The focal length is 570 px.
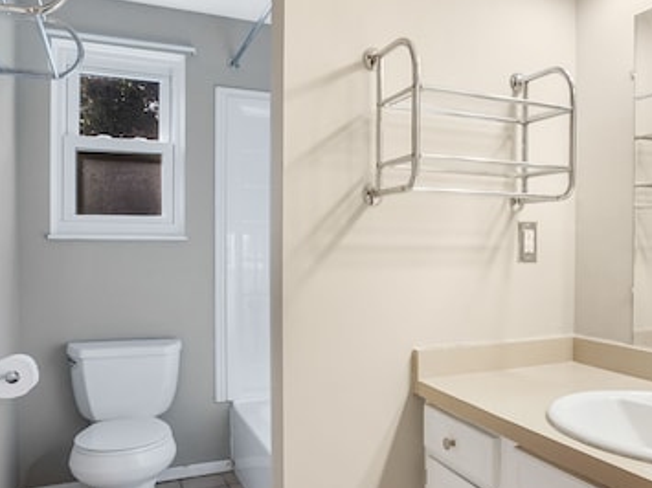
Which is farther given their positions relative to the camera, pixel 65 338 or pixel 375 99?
pixel 65 338

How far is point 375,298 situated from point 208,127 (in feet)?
6.24

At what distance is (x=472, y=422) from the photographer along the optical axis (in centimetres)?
135

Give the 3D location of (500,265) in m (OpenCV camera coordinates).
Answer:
(0.55, 0.07, 1.71)

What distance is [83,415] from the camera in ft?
9.38

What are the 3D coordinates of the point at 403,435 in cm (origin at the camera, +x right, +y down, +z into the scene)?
(23, 55, 160)

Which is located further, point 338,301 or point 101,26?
point 101,26

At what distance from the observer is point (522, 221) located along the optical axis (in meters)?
1.74

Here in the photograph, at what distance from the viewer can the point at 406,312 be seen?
5.25 ft

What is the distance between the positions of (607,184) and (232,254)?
2.03 meters

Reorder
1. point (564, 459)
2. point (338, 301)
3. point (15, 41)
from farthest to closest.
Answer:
point (15, 41) → point (338, 301) → point (564, 459)

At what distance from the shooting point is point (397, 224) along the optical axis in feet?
5.23

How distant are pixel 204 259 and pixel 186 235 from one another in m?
0.16

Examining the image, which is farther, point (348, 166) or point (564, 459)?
point (348, 166)

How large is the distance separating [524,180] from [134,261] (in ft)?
6.79

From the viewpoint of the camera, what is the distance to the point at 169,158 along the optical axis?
3.10m

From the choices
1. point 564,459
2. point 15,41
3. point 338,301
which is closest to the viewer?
point 564,459

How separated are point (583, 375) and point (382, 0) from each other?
123 cm

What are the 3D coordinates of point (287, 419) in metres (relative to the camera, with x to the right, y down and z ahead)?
(-0.09, 0.46, 1.49)

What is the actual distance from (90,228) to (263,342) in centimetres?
105

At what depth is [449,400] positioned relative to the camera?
4.68ft

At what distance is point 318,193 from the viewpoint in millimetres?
1521

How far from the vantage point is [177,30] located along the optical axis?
3117 mm
